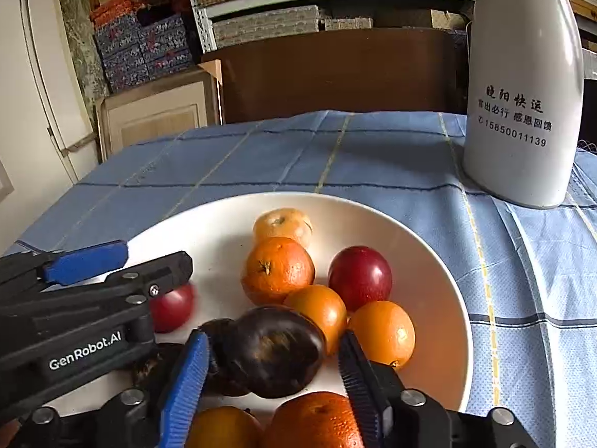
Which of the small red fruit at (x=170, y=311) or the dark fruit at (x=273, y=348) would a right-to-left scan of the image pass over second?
the small red fruit

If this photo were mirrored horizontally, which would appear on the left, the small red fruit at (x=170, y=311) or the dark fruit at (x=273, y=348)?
the dark fruit

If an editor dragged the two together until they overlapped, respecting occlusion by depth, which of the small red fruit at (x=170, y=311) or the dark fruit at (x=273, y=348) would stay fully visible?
the dark fruit

